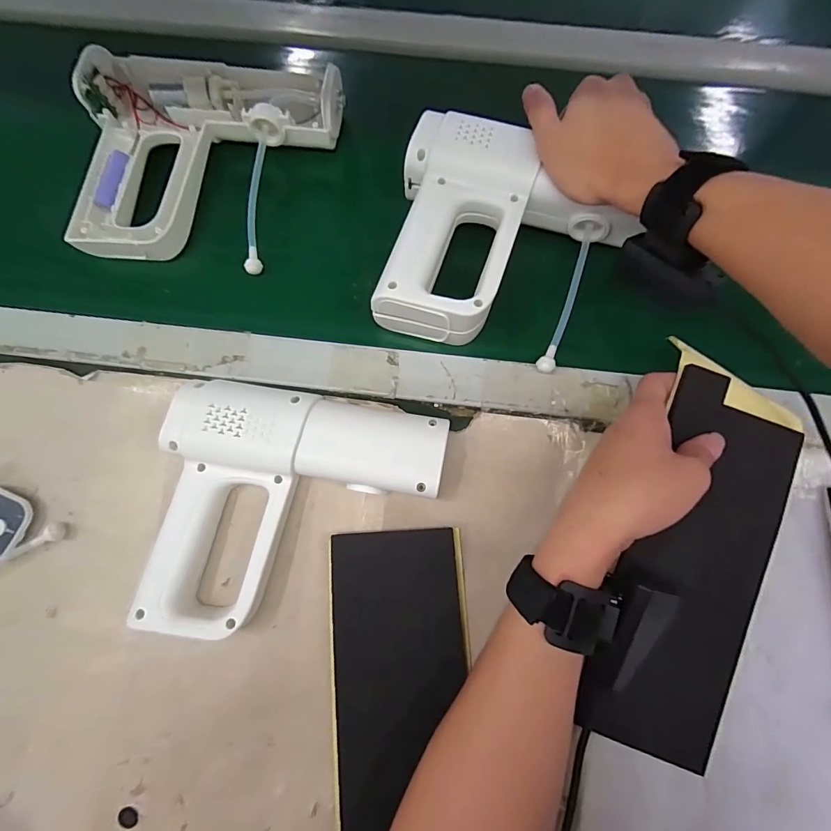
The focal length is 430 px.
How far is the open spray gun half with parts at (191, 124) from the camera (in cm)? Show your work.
Endpoints: (74, 94), (344, 94)
Actual span: about 23.3 cm
Span in pixels = 344 - 74 = 270 px
Depth = focal length * actual span / span in pixels = 430 * 23.3 / 270 = 37.1 cm
